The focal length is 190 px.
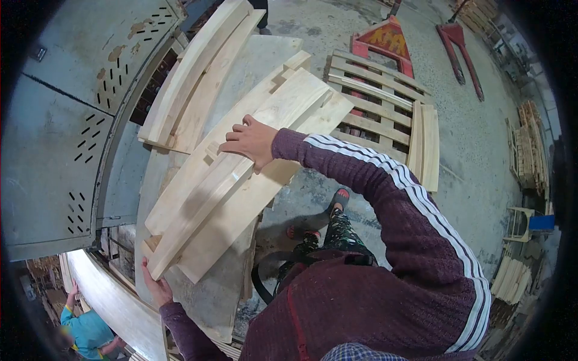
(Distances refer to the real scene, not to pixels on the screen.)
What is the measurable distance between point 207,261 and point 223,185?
0.292 m

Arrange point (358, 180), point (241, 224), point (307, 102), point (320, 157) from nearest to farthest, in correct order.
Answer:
point (358, 180) → point (320, 157) → point (307, 102) → point (241, 224)

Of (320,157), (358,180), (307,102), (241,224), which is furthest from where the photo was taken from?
(241,224)

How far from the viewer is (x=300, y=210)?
1.336m

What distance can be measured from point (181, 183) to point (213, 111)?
268 mm

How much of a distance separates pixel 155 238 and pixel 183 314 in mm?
286

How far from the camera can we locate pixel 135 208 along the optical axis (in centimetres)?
71.5

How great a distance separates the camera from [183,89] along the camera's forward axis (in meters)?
0.466

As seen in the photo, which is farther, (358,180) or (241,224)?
(241,224)

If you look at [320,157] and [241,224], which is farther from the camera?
[241,224]

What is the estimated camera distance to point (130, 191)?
0.655 meters

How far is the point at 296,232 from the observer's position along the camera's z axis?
1275mm

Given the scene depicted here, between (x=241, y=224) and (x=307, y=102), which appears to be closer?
(x=307, y=102)

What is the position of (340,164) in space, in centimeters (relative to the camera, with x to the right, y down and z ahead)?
(9.6, -3.0, 30.0)

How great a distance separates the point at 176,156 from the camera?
570mm

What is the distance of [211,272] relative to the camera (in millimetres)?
534

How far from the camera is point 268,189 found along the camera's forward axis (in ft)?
1.760

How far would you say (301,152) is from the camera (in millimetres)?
332

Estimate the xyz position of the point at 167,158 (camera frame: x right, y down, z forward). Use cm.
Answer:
(-42.1, -8.6, 57.7)

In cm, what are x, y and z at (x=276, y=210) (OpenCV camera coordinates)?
(-5.1, 20.5, 133.8)

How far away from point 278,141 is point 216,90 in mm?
405

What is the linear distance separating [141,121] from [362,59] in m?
1.724

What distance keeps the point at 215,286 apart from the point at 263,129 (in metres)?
0.523
